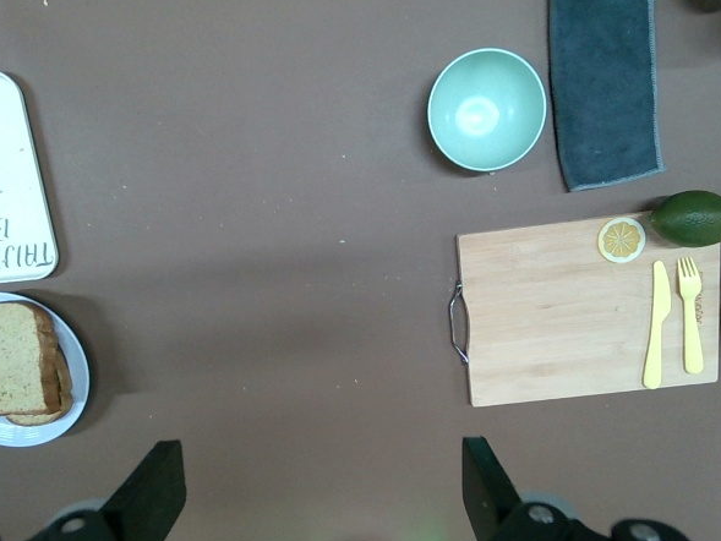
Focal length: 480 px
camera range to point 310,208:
0.607 meters.
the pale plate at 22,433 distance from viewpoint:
0.639 meters.
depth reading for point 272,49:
0.571 meters.
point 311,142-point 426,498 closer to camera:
Point 311,142.
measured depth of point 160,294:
0.631 meters.
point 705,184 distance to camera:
0.598 meters.
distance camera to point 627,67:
0.572 meters.
